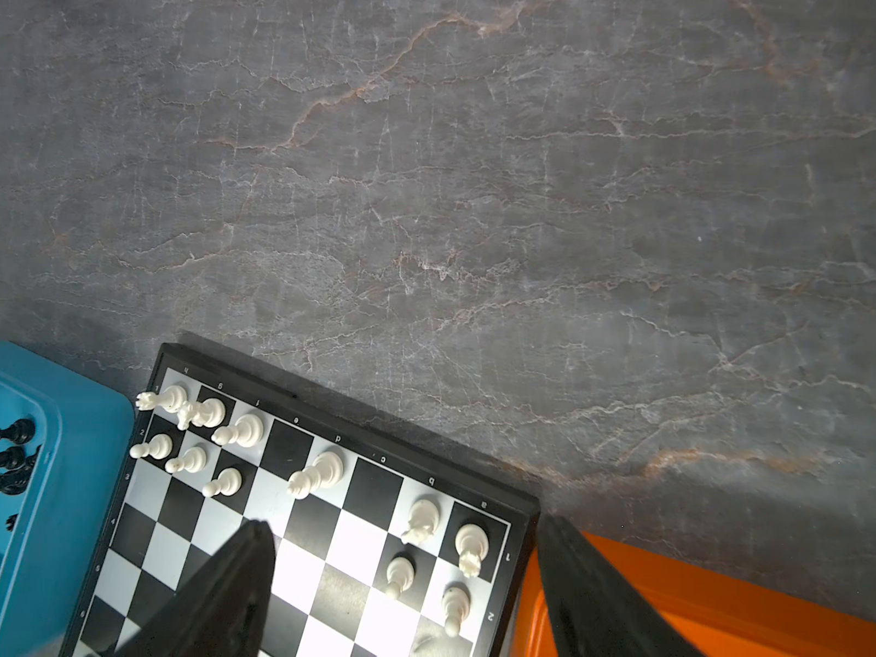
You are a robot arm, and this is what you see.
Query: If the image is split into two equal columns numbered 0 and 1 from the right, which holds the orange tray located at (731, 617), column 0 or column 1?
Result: column 0
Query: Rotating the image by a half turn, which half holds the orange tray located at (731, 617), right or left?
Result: left
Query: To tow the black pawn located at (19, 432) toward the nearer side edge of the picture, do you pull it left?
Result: yes
